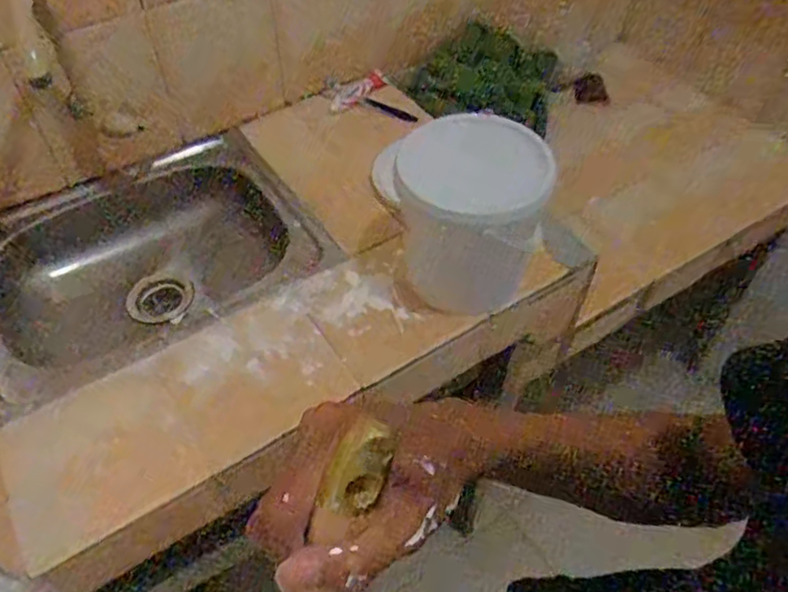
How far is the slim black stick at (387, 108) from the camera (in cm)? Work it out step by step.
Endpoints: (363, 100), (418, 121)
Physical size ≈ 10.4 cm
Size in pixels = √((418 - 363)² + (121 - 100)²) = 59 px
Focal length ≈ 630 px
Depth = focal length × physical size / size in pixels = 630 × 10.4 / 59 = 111.1 cm
